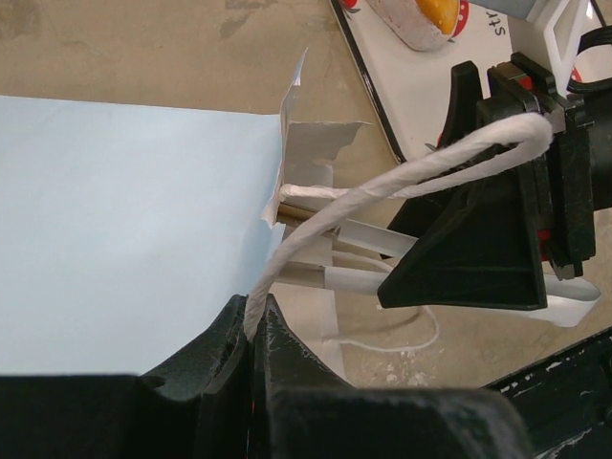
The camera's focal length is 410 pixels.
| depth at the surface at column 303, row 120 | 36.0 cm. |
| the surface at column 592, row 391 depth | 38.4 cm. |
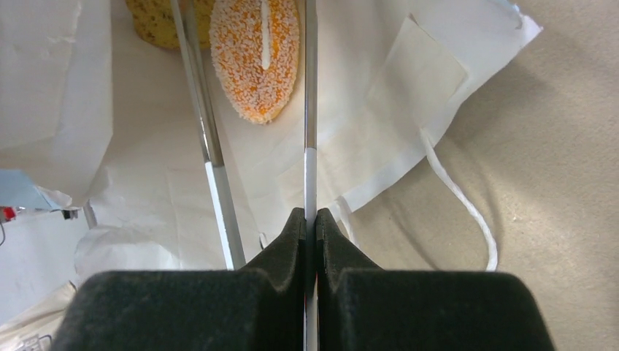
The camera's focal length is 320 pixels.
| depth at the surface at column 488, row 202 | 17.6 cm. |
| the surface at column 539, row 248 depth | 16.4 cm. |
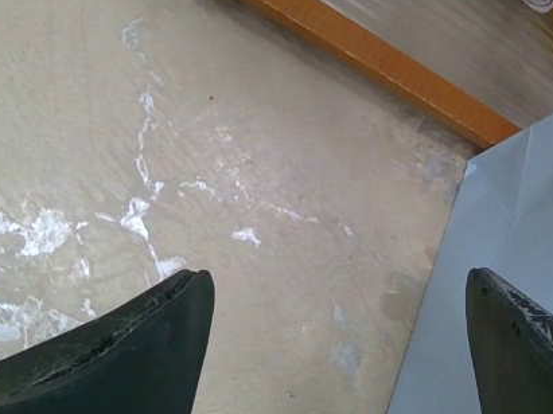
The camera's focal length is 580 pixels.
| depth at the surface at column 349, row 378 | 27.3 cm. |
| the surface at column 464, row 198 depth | 30.2 cm. |
